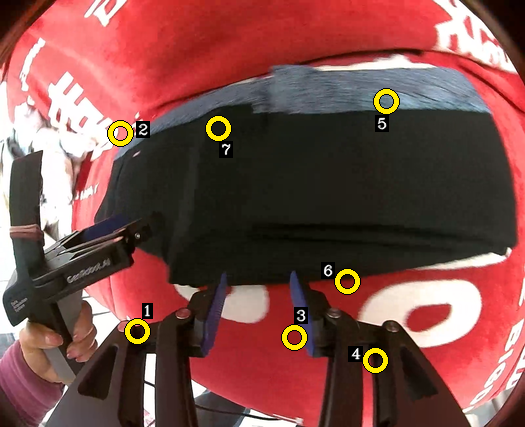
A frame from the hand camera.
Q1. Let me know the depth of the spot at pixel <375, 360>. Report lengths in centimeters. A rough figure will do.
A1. Looks like 6 cm.

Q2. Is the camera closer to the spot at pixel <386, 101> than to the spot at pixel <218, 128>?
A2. yep

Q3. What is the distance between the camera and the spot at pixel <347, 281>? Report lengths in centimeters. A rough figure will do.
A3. 13 cm or so.

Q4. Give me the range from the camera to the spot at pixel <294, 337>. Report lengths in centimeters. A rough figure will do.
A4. It's roughly 15 cm from the lens.

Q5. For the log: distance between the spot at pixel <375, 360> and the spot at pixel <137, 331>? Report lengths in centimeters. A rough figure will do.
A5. Around 11 cm.

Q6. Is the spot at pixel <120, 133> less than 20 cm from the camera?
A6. nope

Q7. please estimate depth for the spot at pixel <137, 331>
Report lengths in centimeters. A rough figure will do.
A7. Maybe 7 cm.

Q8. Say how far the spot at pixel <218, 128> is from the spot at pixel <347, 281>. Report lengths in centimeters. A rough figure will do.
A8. Just about 18 cm.

